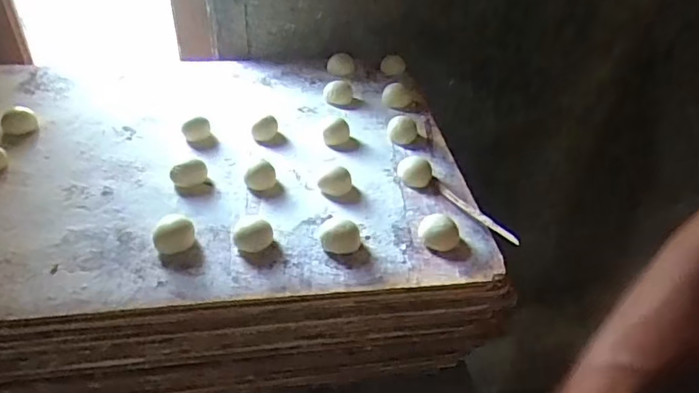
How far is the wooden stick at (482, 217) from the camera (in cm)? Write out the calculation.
Edges: (435, 184), (519, 245)
Physical size ≈ 9.5 cm
Size in pixels = √((519 - 435)² + (245 - 184)²) = 104 px
Focal length ≈ 540 px
Distance from the camera = focal length · physical size / size in pixels = 540 · 9.5 / 104 = 49.3 cm
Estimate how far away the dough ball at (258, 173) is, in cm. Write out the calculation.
Edges: (244, 175), (276, 175)
Physical size ≈ 3.1 cm
Size in pixels = 276 - 244 = 32 px
Distance from the camera = focal length · physical size / size in pixels = 540 · 3.1 / 32 = 52.3 cm
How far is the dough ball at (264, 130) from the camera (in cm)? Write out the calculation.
Edges: (265, 116), (265, 142)
Physical size ≈ 2.9 cm
Size in pixels = 142 - 116 = 26 px
Distance from the camera = focal length · physical size / size in pixels = 540 · 2.9 / 26 = 60.2 cm
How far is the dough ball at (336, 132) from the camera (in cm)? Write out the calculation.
Edges: (336, 118), (336, 146)
Physical size ≈ 3.0 cm
Size in pixels = 146 - 118 = 28 px
Distance from the camera = focal length · physical size / size in pixels = 540 · 3.0 / 28 = 57.9 cm
